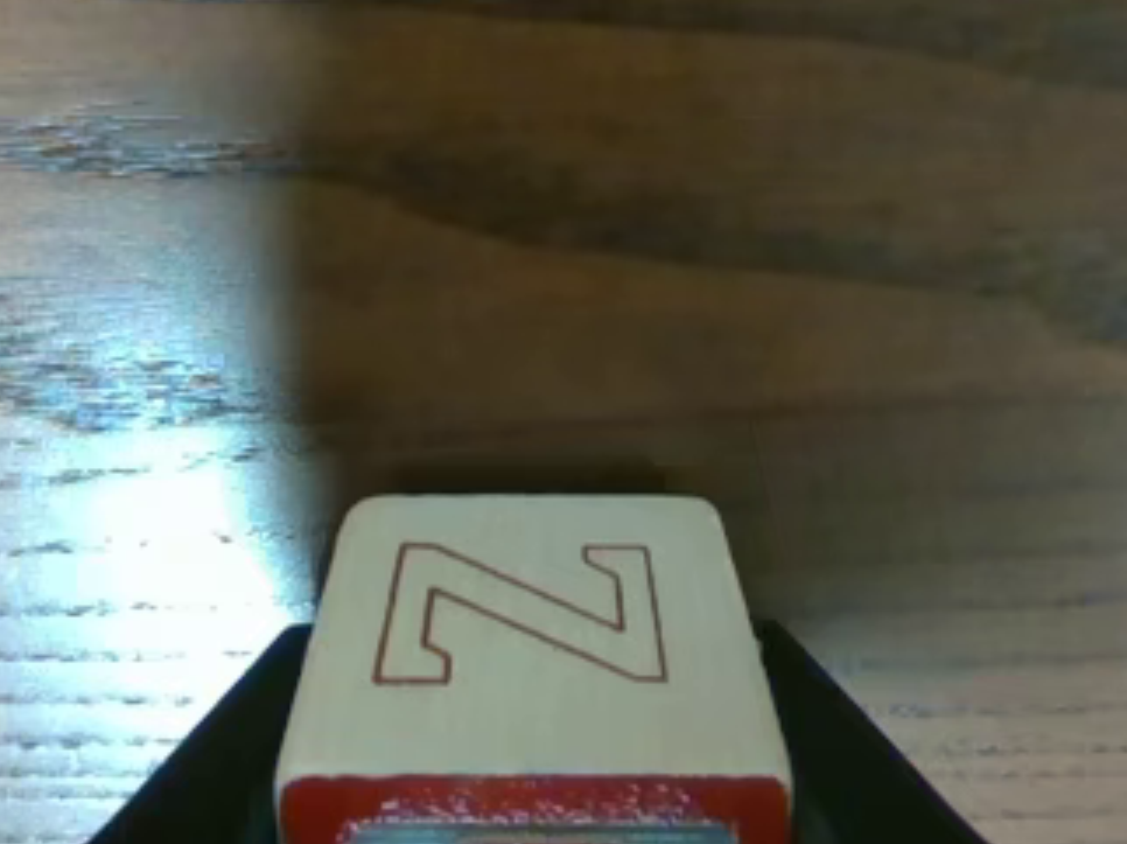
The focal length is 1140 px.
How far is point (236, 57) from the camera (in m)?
0.084
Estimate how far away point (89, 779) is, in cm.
10.6
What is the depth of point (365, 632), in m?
0.078
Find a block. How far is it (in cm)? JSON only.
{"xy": [537, 765], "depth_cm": 6.7}
